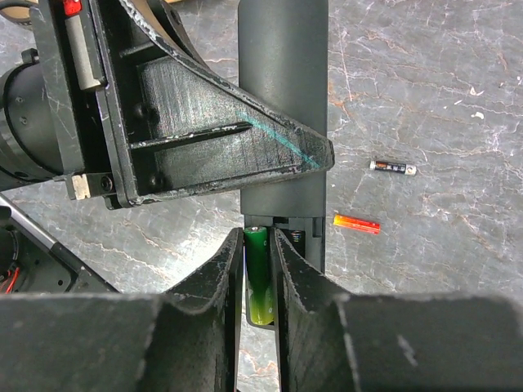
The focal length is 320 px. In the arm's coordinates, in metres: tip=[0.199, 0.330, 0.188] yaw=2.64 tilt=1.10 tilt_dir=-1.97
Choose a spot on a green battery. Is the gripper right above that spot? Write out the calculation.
Green battery: at (255, 236)
Going straight down, the gripper lands at: (255, 235)
Gap right in the picture ≈ 0.002 m
Gap up in the picture ≈ -0.001 m
Picture right, in the arm's axes = (cos(yaw), sin(yaw)) = (cos(2.64), sin(2.64)) = (-0.877, 0.481)
Picture up, in the arm's axes = (-sin(yaw), cos(yaw)) = (-0.481, -0.877)
Move = gap right × picture right + gap up × picture up = 0.002 × (-0.877, 0.481) + (-0.001) × (-0.481, -0.877) = (-0.001, 0.002) m
Target = tip + move = (0.199, 0.330) + (-0.001, 0.002) = (0.198, 0.332) m
Distance to move = √((-0.001)² + 0.002²) = 0.002 m
Lined up (within 0.02 m)? 0.002 < 0.02, so yes
